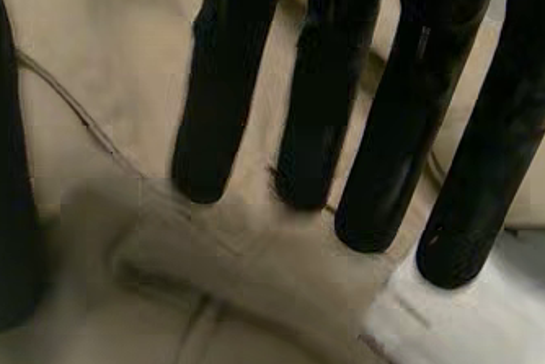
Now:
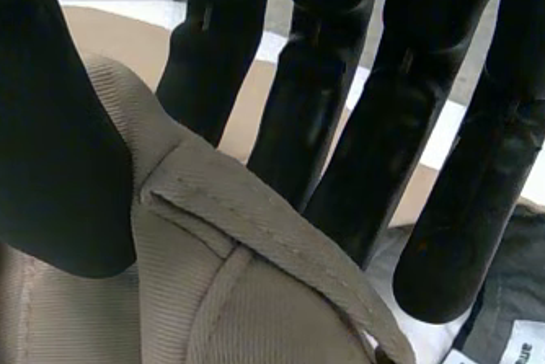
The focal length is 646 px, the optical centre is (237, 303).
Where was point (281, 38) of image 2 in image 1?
hidden
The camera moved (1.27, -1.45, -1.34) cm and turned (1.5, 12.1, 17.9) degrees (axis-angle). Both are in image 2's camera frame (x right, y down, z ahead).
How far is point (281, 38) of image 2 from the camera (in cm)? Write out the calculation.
Match in image 1: hidden, so can't triangulate
Depth ~ 76.5 cm
